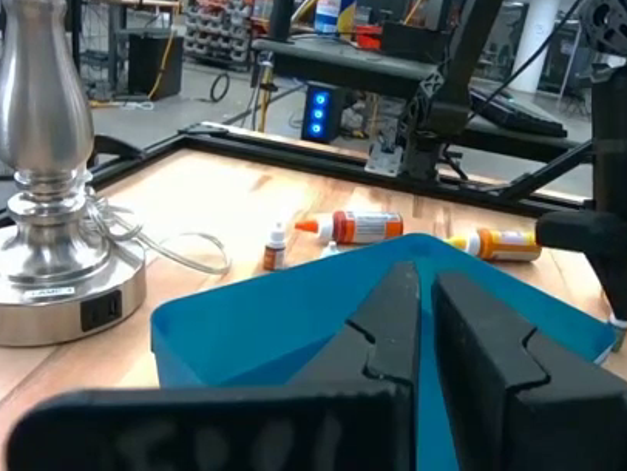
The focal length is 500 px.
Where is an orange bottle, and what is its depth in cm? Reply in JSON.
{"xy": [348, 226], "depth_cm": 59.4}
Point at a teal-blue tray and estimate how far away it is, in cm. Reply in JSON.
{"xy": [238, 334], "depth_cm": 33.5}
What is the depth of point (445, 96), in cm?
73.6
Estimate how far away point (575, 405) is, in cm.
4.7
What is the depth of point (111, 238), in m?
0.420
